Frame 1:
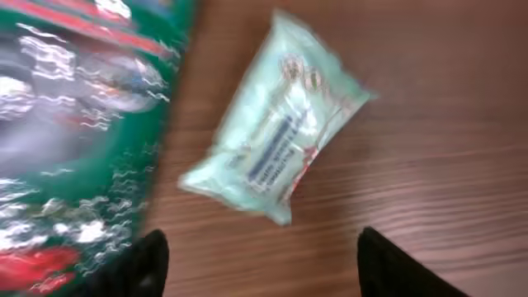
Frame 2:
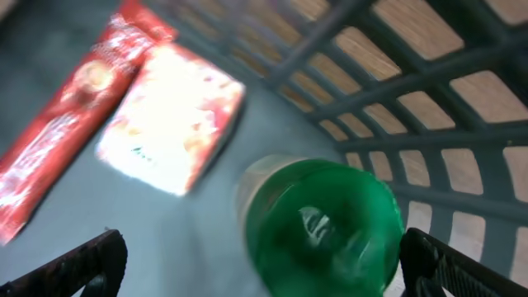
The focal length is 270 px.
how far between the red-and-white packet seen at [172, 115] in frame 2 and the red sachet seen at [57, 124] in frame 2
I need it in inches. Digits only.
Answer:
2.6
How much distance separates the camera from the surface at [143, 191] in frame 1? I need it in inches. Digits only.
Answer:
7.5
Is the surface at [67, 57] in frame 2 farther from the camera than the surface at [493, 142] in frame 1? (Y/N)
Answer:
N
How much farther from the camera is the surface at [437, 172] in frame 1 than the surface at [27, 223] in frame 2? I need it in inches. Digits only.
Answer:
3.5
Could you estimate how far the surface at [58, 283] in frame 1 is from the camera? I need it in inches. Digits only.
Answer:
7.2
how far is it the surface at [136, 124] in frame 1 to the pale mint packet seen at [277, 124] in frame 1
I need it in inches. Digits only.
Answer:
3.7
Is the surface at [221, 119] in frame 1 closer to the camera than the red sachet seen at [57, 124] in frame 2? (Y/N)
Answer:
N
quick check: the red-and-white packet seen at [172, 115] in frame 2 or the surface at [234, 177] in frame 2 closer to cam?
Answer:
red-and-white packet seen at [172, 115] in frame 2
